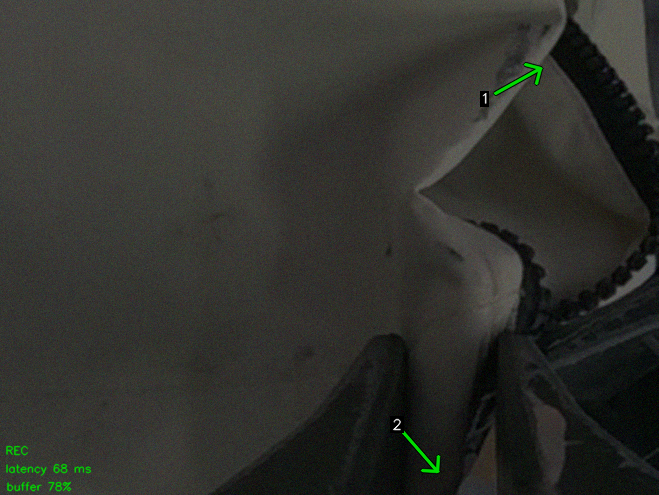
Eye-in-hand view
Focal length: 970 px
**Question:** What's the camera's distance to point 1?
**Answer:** Looks like 0.160 meters.

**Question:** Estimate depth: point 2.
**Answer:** Maybe 0.136 meters.

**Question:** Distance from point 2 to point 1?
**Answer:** roughly 0.069 meters

